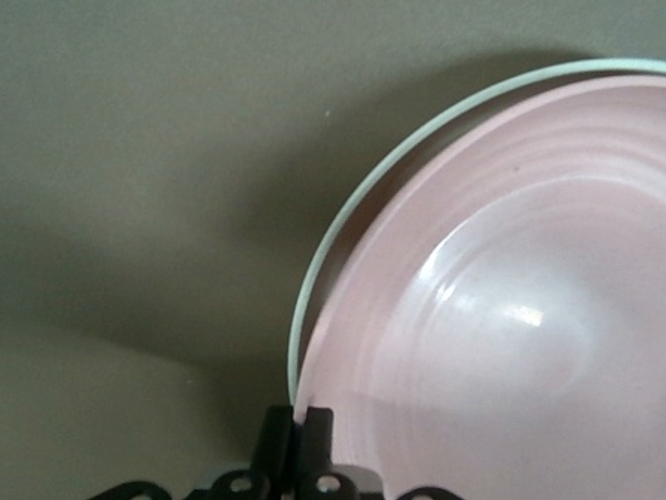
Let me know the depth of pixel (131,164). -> 0.182 m
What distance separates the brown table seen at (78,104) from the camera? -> 0.174 m
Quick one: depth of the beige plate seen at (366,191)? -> 0.190 m
